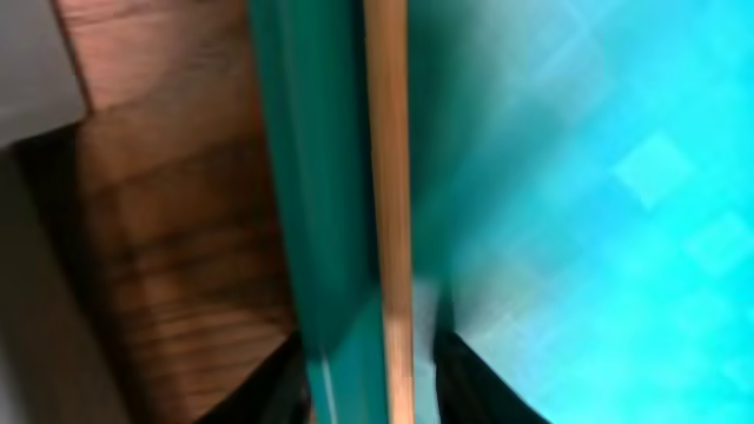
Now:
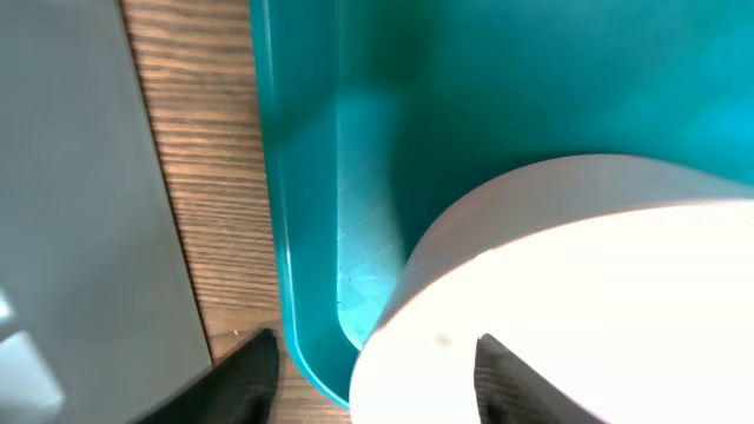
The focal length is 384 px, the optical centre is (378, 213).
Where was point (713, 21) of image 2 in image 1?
out of view
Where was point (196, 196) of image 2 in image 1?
out of view
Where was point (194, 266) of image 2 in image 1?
out of view
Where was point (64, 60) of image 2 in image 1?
out of view
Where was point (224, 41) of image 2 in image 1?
out of view
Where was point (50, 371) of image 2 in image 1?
out of view
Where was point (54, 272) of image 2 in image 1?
out of view
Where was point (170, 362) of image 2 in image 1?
out of view
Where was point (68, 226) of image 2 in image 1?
out of view
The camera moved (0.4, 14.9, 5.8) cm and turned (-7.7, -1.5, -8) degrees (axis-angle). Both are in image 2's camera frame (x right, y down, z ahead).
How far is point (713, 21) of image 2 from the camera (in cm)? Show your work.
Same point in image 1: out of view, so can't triangulate
Depth by eye ≈ 8.5 cm
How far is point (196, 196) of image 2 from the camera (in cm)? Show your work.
Same point in image 1: out of view, so can't triangulate
Depth by eye ≈ 12.9 cm
